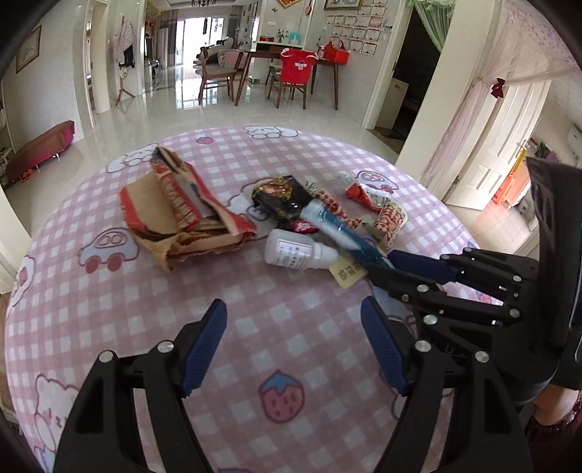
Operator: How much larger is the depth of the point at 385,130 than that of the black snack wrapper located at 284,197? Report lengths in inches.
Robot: 92.9 in
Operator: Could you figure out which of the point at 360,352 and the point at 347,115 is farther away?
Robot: The point at 347,115
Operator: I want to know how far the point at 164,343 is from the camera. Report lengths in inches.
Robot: 2.7 in
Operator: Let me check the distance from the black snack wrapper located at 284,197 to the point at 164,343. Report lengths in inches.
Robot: 5.7 in
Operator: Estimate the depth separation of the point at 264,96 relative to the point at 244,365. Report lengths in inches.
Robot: 101.6 in
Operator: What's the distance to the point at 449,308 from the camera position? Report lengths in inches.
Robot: 3.7 in
